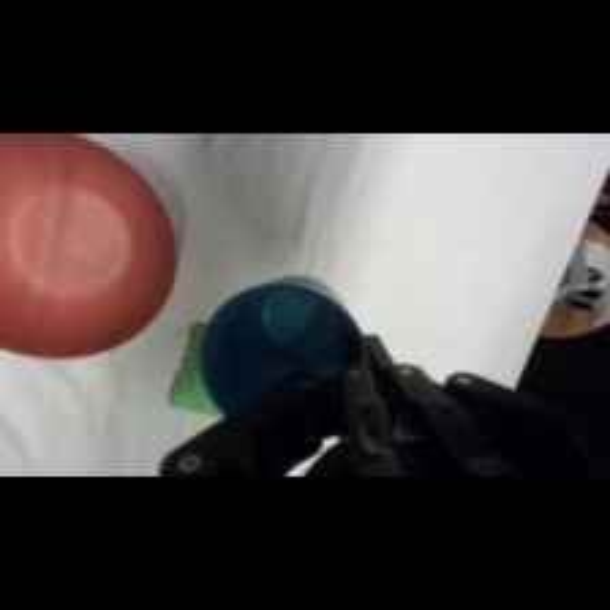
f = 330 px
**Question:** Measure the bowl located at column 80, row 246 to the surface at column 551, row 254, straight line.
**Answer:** Looks like 62.8 centimetres.

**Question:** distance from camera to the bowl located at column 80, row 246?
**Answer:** I'd say 29.6 centimetres.

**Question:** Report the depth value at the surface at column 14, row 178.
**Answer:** Around 25.7 centimetres.

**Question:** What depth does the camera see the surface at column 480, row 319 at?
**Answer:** It's 49.9 centimetres away.

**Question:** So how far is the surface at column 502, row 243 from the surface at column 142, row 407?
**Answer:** Approximately 51.6 centimetres.

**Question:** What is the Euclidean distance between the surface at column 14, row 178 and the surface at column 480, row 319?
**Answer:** That's roughly 56.1 centimetres.

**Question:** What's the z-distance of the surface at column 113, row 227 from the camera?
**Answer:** Roughly 30.2 centimetres.

